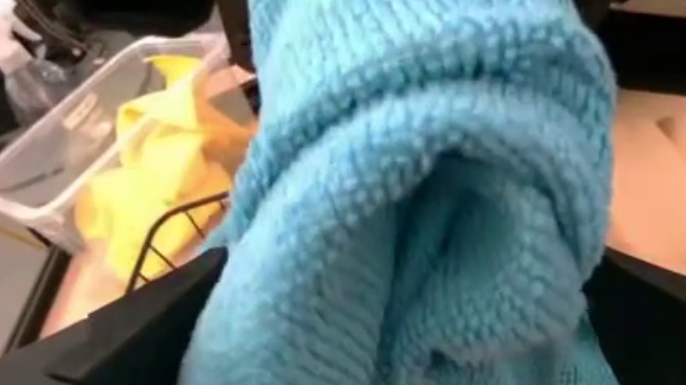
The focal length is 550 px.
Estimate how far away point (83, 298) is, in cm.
58.9
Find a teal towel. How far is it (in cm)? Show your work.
Location: (392, 325)
Edge pixels: (237, 181), (609, 181)
Apparent span = 609 - 237 = 372 px
True span ~ 5.2 cm
Distance from the camera = focal length * true span / apparent span = 550 * 5.2 / 372 = 7.7 cm
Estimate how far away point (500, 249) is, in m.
0.075
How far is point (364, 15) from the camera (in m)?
0.073
